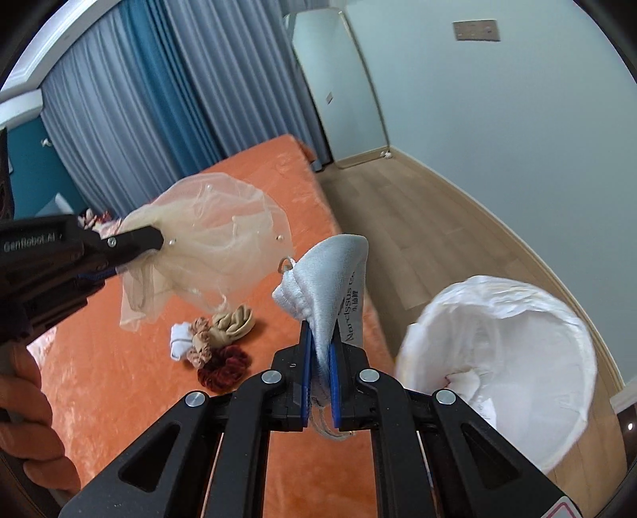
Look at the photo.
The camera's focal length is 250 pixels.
Which is the closer of the two, the printed label at (351, 307) or the white-lined round bin at (518, 319)?
Answer: printed label
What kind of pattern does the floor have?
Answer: Wood grain planks
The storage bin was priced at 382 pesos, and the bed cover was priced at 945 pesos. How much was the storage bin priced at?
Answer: 382 pesos
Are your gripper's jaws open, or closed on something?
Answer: Closed on a pale pouch
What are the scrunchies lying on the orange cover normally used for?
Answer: Tying up hair
Tell me: pixel (300, 101) or the dark red scrunchie at (225, 367), which is nearer the camera?
Answer: dark red scrunchie at (225, 367)
Give me the depth of pixel (368, 313). (Unit: millimeters)
Answer: 357
How much distance separates the camera from the white crumpled cloth at (179, 339)? (Unit: millimeters)
Answer: 342
